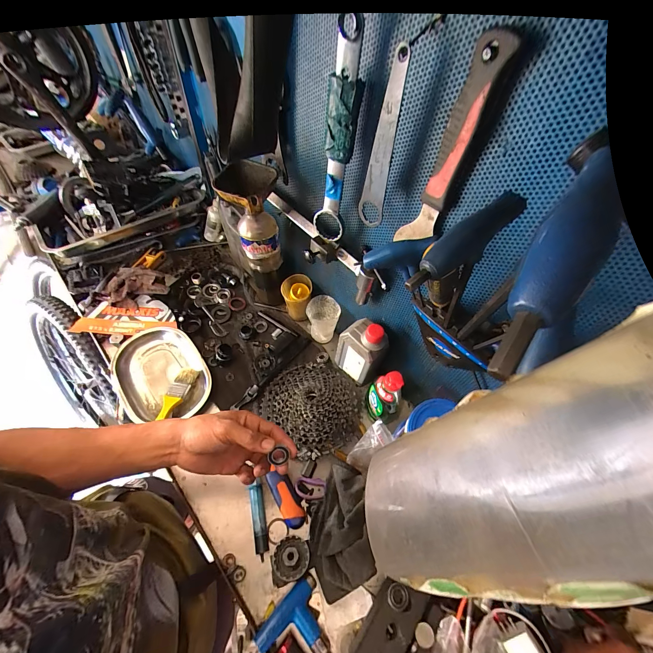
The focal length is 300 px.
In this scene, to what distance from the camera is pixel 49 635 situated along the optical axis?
0.180 m

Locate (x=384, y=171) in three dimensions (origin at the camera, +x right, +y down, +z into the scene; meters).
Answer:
(0.067, -0.179, 0.340)

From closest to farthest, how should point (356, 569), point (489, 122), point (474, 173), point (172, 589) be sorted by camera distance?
1. point (489, 122)
2. point (474, 173)
3. point (172, 589)
4. point (356, 569)

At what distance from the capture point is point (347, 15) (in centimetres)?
29.0

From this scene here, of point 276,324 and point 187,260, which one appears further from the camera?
point 187,260

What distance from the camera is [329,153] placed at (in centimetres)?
37.7

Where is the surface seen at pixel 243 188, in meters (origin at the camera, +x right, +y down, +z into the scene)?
(-0.162, -0.271, 0.581)

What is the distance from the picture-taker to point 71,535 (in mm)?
270

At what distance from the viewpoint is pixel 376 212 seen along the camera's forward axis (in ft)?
1.269

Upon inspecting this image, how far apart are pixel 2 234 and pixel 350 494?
258.9cm

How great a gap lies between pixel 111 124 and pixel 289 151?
0.899 metres

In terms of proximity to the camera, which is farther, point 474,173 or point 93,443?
point 93,443

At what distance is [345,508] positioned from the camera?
18.32 inches

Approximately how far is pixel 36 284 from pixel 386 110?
1371mm

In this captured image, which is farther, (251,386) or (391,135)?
(251,386)

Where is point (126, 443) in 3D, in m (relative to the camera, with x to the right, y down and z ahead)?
(-0.244, 0.142, 0.360)

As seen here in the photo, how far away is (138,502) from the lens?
45.1 cm

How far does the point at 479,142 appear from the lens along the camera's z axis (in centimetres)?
27.7

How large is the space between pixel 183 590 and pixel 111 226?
75.9 centimetres

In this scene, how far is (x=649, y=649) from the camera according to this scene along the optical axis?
33.9cm

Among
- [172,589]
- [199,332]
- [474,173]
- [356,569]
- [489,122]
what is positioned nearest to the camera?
[489,122]

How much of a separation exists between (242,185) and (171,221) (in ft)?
1.105
